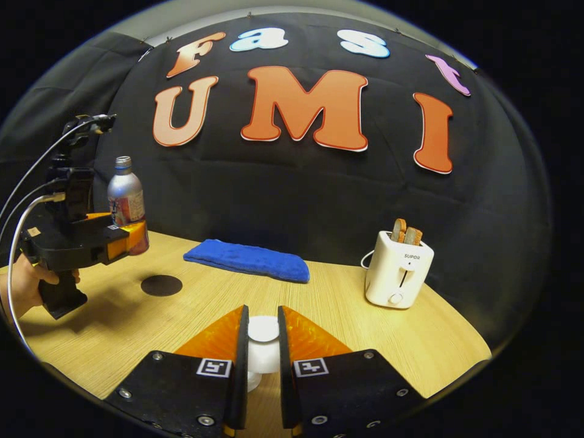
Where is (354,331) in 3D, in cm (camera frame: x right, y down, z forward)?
(12.9, 23.7, 29.9)

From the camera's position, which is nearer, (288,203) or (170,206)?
(288,203)

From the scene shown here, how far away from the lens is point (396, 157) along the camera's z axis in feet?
1.677

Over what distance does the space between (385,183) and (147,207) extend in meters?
0.971

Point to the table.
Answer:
[333, 304]

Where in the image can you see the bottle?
(125,193)

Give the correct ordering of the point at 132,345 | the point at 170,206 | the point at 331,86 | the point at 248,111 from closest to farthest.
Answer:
the point at 132,345 → the point at 331,86 → the point at 248,111 → the point at 170,206

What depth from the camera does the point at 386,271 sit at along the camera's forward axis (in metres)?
0.382

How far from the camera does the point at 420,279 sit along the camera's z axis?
0.344 meters

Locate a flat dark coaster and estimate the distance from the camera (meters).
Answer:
(161, 285), 0.350 meters

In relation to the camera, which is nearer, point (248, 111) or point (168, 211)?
point (248, 111)

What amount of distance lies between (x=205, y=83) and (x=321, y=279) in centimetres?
91.4

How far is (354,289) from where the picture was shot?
484 millimetres

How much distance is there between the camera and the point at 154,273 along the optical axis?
0.393 m

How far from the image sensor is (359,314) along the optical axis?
36.0 centimetres

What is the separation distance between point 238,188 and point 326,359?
0.627 metres

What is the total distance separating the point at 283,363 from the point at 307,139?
605 mm

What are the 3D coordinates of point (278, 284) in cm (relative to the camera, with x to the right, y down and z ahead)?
(-3.1, 19.2, 47.8)

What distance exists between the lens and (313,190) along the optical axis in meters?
0.595

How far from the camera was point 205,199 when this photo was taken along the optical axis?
658 mm
